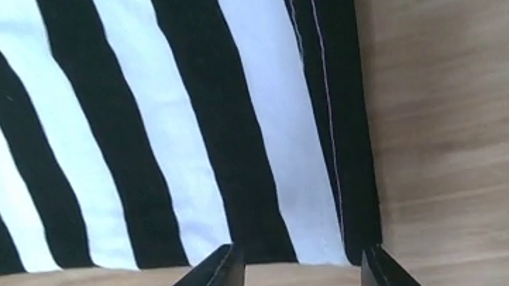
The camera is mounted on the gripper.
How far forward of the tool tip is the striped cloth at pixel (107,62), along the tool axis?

52 millimeters

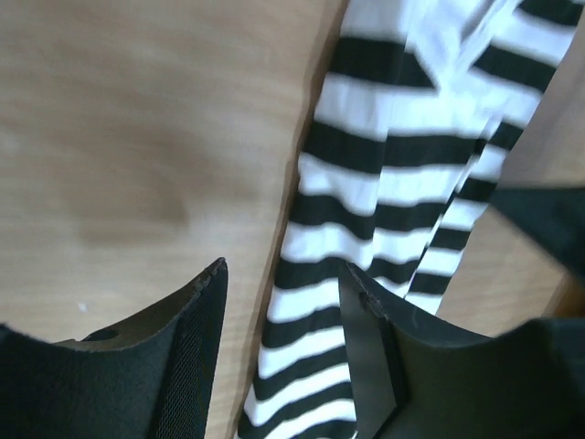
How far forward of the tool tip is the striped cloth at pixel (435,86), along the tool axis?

92 millimeters

